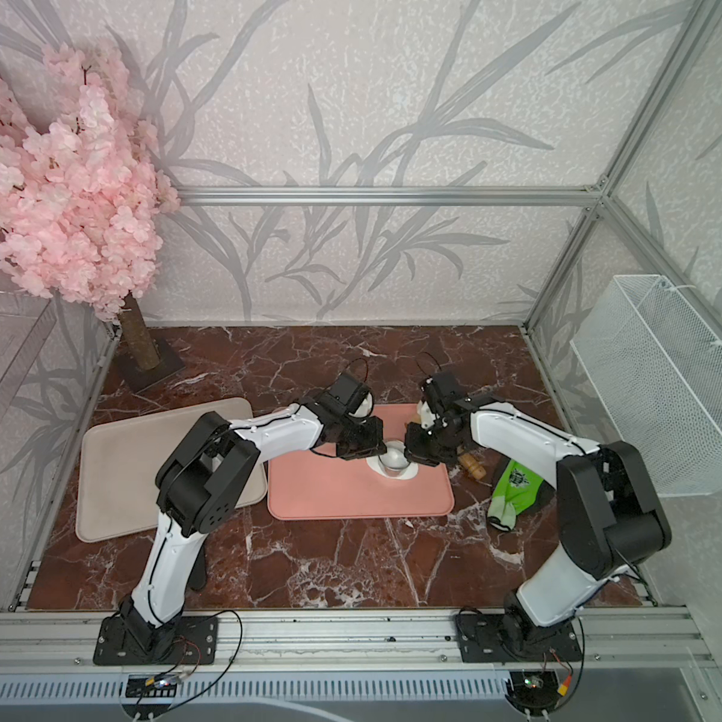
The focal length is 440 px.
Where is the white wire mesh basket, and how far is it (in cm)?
(701, 426), 60.9 cm
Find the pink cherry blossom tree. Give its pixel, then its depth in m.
(73, 204), 0.700 m
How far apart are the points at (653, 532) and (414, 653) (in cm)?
44.8
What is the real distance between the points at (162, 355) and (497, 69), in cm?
94.6
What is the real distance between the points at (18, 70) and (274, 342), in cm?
75.1
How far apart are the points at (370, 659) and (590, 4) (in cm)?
114.3
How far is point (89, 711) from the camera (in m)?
0.70
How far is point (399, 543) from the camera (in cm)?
86.0
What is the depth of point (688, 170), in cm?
77.8
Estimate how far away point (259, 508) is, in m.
0.90
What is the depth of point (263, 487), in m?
0.92
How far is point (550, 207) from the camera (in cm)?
101.0
